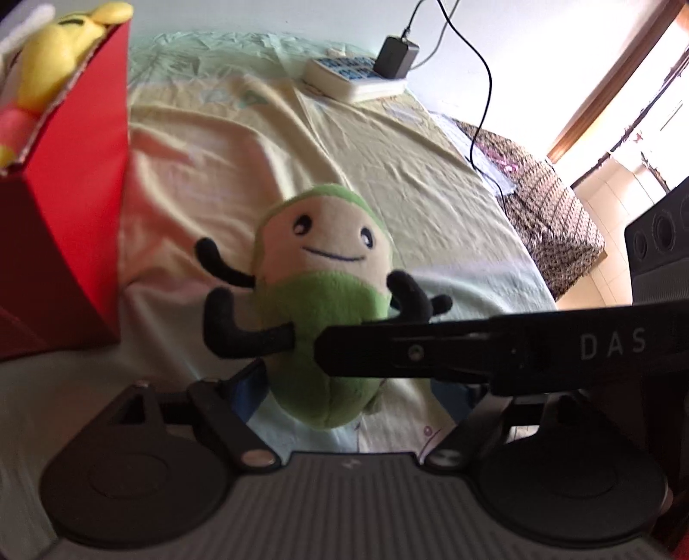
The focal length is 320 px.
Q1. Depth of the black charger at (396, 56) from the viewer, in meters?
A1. It's 0.364 m away.

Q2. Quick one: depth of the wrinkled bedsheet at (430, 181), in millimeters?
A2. Around 338 mm.

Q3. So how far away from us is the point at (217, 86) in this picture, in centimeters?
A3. It's roughly 30.6 cm from the lens.

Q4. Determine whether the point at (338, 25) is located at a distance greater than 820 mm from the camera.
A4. No

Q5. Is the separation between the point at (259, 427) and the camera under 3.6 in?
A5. No

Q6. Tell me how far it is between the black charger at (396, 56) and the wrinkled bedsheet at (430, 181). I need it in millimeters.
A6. I'd say 210 mm.

